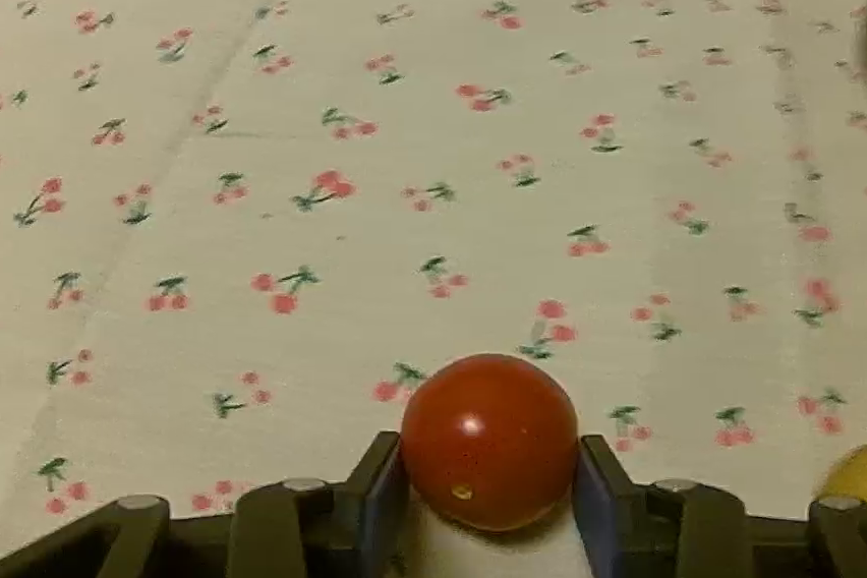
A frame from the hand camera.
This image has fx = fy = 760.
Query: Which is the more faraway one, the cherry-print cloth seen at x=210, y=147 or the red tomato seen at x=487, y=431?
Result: The cherry-print cloth
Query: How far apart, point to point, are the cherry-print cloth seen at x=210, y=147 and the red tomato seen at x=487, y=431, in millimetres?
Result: 139 millimetres
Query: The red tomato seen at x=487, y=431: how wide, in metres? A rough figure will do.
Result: 0.03 metres
